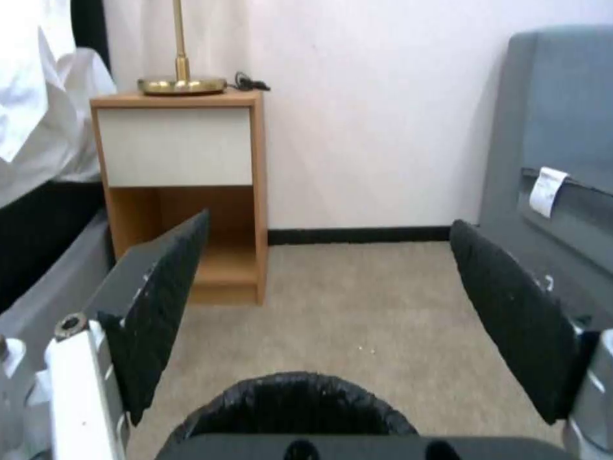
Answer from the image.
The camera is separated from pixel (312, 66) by 1.065 m.
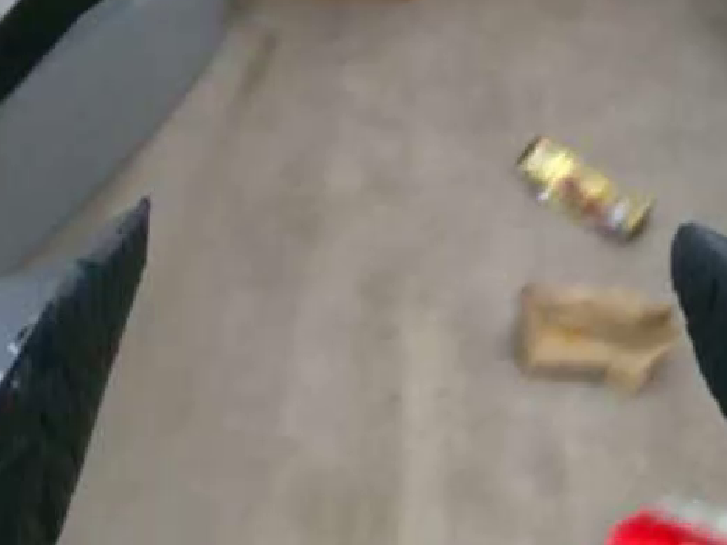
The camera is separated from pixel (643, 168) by 1.133 m.
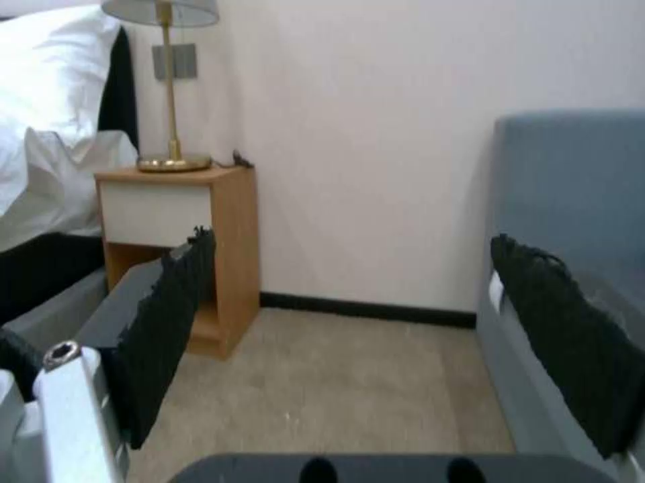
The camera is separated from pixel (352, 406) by 0.879 m.
